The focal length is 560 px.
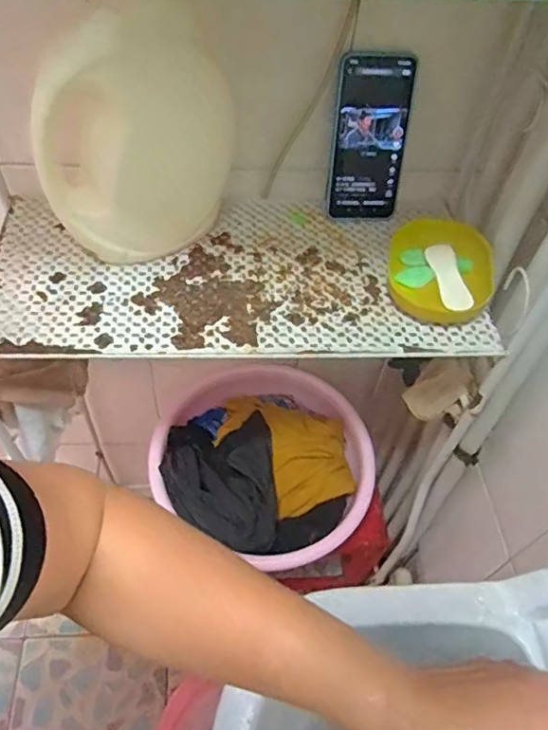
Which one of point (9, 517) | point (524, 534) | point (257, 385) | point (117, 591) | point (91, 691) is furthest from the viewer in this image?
point (91, 691)

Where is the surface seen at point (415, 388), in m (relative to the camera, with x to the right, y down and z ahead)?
(0.186, 0.031, 0.734)

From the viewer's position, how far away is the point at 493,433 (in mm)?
789

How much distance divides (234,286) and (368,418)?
55.9 centimetres

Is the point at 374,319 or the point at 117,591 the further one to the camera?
the point at 374,319

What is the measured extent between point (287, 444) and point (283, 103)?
477 millimetres

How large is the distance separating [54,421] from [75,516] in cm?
46.6

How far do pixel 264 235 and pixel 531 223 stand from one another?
0.282m

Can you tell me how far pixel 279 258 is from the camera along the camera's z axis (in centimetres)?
62.0

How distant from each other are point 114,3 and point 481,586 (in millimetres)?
600

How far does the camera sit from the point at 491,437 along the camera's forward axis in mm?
798

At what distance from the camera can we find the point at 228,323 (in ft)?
1.808

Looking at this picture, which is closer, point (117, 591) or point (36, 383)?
point (117, 591)

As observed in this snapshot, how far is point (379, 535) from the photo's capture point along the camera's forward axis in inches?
37.19

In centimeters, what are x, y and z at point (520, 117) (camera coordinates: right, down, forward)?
(26.7, -26.9, 60.8)

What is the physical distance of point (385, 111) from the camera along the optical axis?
0.614 m

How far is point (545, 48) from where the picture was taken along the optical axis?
0.552 metres

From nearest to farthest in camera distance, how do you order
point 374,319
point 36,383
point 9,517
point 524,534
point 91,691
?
point 9,517 → point 374,319 → point 36,383 → point 524,534 → point 91,691

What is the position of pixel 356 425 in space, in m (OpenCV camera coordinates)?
(0.133, 0.096, 0.894)

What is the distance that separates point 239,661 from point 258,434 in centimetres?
52.5

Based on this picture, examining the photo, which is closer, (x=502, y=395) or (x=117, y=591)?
(x=117, y=591)

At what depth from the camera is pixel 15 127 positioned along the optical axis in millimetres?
617

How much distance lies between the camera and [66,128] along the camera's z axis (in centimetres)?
47.1
